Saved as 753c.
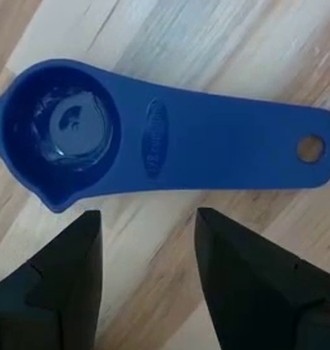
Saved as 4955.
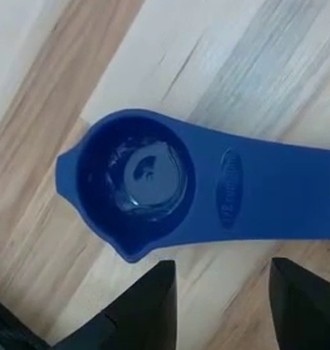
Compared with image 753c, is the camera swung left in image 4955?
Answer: Yes.
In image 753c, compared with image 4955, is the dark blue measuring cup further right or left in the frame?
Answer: Left.
